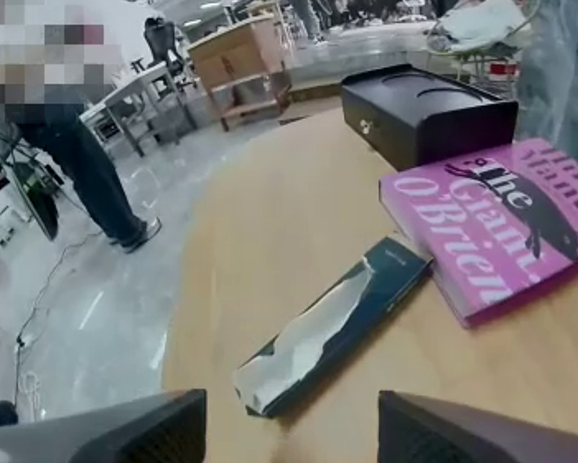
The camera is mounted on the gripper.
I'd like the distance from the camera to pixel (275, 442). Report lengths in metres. ~0.131 m
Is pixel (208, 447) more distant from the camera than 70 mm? yes
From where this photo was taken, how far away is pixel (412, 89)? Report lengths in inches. ~12.1 in
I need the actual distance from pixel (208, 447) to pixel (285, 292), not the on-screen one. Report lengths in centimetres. ~14.2 cm
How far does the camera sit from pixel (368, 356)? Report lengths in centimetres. ~15.7 cm
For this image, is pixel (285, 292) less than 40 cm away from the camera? yes
